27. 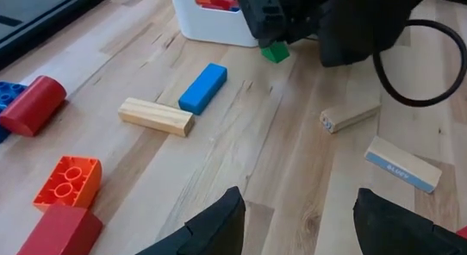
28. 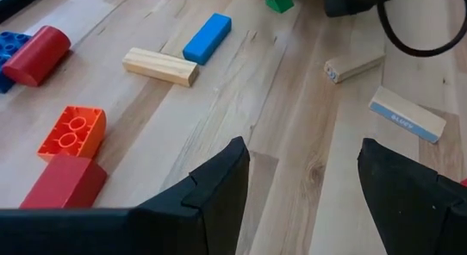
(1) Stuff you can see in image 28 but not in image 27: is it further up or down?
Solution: down
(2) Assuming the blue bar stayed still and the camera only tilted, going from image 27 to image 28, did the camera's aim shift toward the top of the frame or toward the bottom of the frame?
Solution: toward the bottom of the frame
